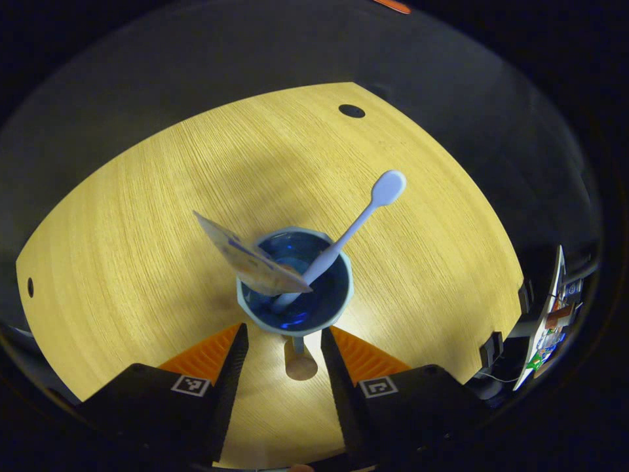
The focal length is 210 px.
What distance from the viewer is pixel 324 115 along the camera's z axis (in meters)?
0.299

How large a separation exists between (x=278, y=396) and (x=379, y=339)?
0.141 metres

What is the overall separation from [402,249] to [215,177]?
0.254 metres

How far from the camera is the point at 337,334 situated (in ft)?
0.424

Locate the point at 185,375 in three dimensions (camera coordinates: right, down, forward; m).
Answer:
(-0.054, 0.071, 0.060)

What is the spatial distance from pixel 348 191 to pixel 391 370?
0.225m

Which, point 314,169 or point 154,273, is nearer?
point 154,273

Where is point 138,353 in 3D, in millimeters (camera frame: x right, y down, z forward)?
(-211, 167, 149)

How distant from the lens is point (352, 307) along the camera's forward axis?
0.215 meters

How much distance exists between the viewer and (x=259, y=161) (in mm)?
251

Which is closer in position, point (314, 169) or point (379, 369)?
point (379, 369)

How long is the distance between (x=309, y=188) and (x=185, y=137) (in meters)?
0.219

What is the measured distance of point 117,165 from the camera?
0.702 ft

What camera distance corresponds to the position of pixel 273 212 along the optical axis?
23.3 cm

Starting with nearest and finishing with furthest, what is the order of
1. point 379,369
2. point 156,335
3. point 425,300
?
1. point 379,369
2. point 156,335
3. point 425,300

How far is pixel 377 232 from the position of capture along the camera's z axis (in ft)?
0.803

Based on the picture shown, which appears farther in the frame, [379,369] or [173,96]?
[173,96]

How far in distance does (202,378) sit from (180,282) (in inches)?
6.51

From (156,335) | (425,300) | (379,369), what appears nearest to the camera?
(379,369)

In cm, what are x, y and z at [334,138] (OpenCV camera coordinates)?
(3.4, -16.5, 28.3)

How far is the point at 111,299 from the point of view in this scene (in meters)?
0.161

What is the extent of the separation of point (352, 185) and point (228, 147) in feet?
0.589

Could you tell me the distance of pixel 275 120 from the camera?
28.0cm
